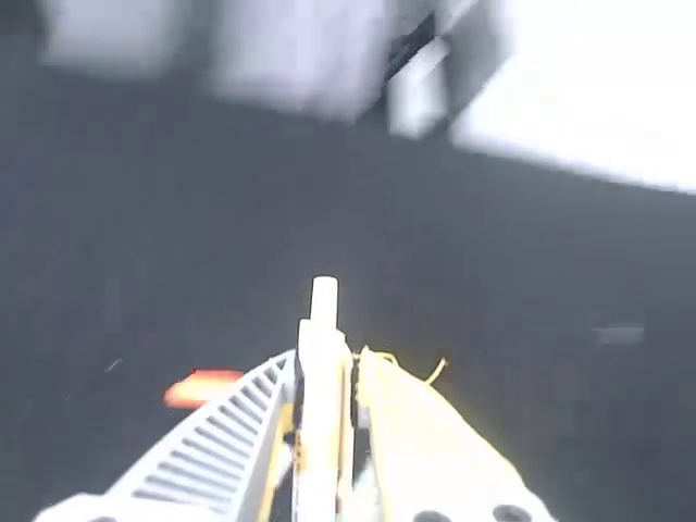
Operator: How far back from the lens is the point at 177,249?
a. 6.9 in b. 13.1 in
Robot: b
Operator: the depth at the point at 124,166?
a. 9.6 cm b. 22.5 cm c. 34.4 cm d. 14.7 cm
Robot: c
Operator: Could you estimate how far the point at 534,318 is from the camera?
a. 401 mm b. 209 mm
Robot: a
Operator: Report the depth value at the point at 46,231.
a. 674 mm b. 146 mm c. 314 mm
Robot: c
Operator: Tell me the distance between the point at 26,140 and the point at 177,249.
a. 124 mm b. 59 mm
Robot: a
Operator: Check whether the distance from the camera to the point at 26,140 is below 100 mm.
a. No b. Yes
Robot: a
